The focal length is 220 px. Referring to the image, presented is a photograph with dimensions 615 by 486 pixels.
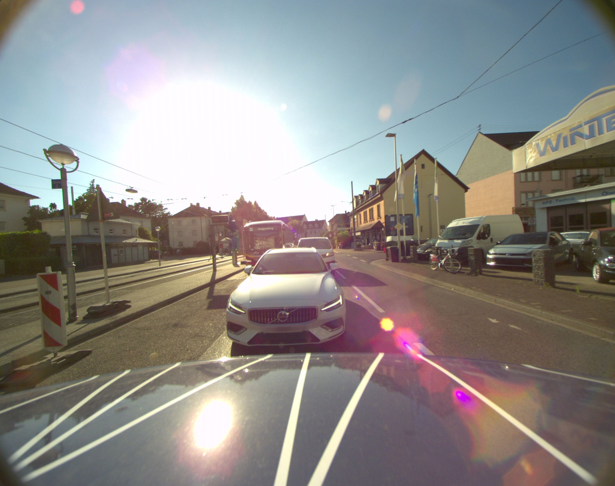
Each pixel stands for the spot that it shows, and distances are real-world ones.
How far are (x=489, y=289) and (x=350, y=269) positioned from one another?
6.97 m

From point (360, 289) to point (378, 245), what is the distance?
74.4 ft

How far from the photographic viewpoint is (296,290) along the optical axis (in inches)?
139

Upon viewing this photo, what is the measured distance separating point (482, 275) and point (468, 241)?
2.97m

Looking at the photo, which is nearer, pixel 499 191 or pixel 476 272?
pixel 476 272

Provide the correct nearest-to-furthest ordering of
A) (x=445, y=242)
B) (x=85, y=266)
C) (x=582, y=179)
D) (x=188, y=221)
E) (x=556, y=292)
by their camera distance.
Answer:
(x=556, y=292), (x=445, y=242), (x=85, y=266), (x=582, y=179), (x=188, y=221)

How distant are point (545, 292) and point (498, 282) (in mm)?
1778

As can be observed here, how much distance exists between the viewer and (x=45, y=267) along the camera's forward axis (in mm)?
18945

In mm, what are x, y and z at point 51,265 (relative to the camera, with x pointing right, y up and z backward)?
(-22959, -1766, -19279)

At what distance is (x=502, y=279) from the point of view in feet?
25.4

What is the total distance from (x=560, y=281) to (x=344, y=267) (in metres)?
9.11

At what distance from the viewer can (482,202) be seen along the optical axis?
3435 cm

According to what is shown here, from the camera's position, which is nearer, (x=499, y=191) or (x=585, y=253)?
(x=585, y=253)

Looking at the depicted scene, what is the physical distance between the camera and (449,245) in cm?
1101

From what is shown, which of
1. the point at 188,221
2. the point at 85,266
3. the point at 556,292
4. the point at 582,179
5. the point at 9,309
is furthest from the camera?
the point at 188,221

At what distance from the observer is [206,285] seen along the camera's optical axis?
29.2 ft

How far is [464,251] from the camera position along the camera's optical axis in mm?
10254

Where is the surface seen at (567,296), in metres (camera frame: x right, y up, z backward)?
(6.66, -1.31, -5.56)

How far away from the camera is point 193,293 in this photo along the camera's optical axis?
767cm

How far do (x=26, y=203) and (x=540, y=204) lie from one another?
6054 centimetres

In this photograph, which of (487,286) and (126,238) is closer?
(487,286)

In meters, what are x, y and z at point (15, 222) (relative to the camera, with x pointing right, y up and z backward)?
(-40.89, 3.19, -30.11)

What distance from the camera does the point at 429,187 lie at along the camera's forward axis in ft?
94.9
